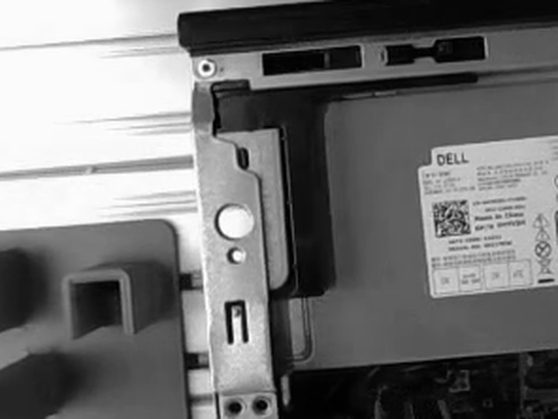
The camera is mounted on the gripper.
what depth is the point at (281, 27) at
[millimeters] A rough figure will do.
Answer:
Maybe 203 millimetres.
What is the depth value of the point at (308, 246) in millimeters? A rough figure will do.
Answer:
Looks like 204 millimetres.
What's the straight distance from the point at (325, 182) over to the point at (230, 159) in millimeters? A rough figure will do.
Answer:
My estimate is 28 millimetres.
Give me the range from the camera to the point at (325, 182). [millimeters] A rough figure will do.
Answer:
I'd say 211 millimetres.
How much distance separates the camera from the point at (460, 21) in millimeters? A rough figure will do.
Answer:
It's 196 millimetres away.
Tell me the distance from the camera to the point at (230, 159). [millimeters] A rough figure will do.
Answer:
I'd say 202 millimetres.
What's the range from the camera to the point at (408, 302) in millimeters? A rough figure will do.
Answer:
Estimated at 212 millimetres.
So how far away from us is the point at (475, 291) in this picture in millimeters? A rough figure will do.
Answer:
Approximately 209 millimetres.
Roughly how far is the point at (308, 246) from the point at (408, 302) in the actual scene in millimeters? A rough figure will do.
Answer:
Around 34 millimetres, point to point.
